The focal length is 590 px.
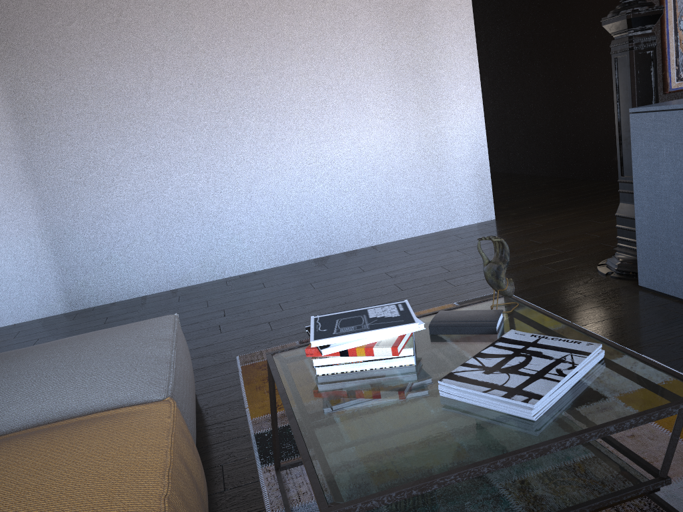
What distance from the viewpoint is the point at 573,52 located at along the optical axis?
5836mm

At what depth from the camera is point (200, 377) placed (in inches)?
104

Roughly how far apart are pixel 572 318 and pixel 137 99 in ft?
10.4

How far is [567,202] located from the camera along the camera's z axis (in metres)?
5.10

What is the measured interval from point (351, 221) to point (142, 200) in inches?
61.2

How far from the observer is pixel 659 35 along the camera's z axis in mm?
4970

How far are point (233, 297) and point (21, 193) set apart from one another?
1628 mm

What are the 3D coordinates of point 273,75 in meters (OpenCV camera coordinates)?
(-0.49, -1.34, 4.28)

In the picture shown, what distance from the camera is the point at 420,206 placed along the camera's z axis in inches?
187

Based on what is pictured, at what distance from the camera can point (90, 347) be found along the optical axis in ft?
6.67

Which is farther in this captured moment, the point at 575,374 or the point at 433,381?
the point at 433,381

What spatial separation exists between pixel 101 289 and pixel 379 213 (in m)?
2.15

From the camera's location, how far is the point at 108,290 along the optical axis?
4283mm

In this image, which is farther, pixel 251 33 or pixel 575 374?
pixel 251 33

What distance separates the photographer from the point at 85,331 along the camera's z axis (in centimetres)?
368

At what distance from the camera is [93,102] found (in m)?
4.03

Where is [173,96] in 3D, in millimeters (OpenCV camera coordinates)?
(-1181, -1147, 4146)

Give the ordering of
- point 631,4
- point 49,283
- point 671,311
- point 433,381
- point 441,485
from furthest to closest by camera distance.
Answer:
point 49,283 > point 631,4 > point 671,311 > point 433,381 > point 441,485

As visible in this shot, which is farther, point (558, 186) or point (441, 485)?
point (558, 186)

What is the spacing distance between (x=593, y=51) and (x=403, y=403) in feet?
17.6

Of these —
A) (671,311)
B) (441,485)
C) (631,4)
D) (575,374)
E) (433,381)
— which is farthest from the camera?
(631,4)

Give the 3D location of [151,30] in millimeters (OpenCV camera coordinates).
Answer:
(-1295, -1567, 4037)

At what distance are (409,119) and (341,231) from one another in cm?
102
